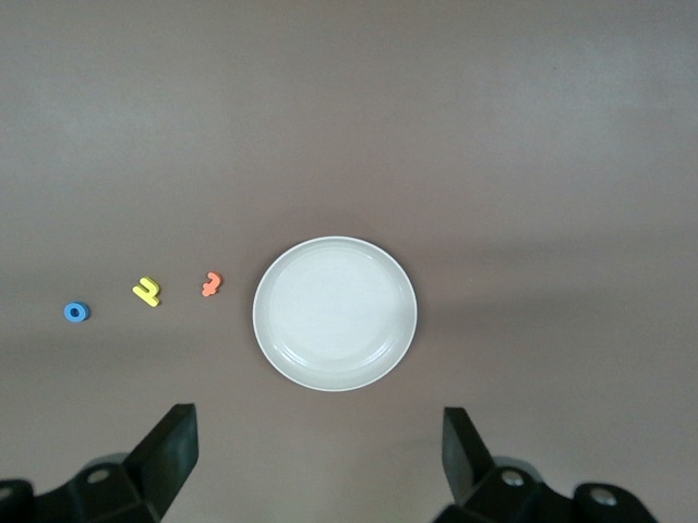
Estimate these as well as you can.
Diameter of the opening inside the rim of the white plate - 187 mm
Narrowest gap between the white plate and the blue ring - 200 mm
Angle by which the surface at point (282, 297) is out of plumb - 78 deg
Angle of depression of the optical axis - 77 deg
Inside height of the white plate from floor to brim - 18 mm
